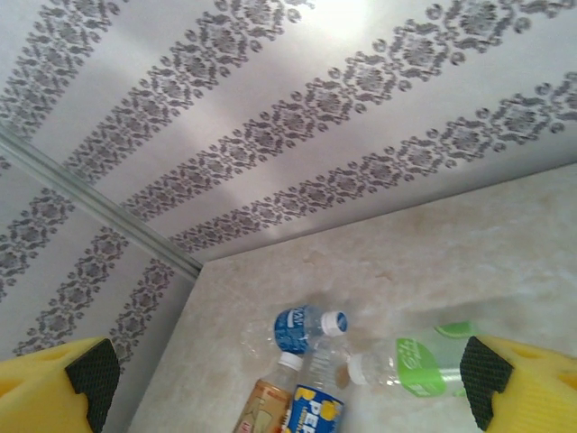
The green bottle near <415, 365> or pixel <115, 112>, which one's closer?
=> the green bottle near <415, 365>
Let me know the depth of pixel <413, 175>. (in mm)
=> approx. 505 millimetres
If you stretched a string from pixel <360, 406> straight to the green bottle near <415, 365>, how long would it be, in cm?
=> approx. 11.0 centimetres
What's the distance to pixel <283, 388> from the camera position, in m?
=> approx. 0.420 metres
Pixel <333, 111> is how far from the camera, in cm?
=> approx. 46.0 centimetres
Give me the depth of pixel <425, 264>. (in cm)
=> approx. 45.5 centimetres
